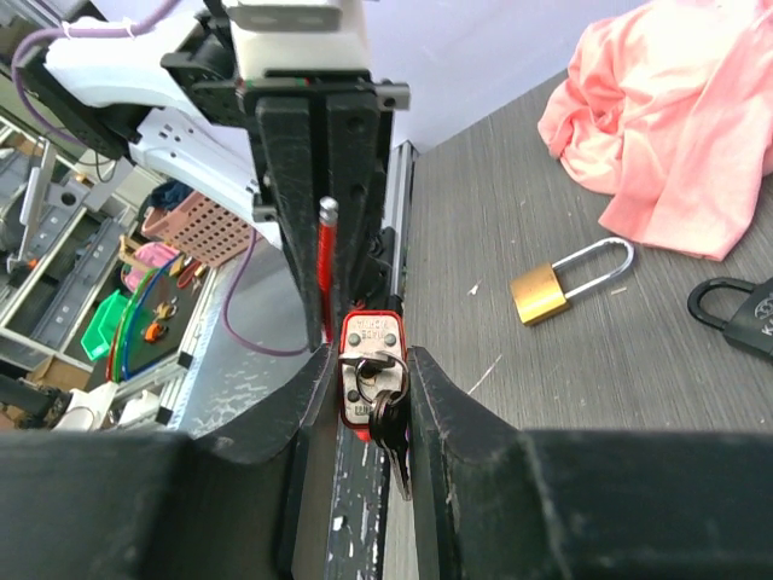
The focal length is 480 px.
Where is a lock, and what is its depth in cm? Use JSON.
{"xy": [540, 296], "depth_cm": 44.4}
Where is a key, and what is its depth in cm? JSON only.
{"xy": [388, 423], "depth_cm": 12.0}
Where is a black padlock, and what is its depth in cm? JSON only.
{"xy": [747, 331], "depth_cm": 31.0}
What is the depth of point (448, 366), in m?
0.494
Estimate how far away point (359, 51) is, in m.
0.206
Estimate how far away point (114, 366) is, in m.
1.206
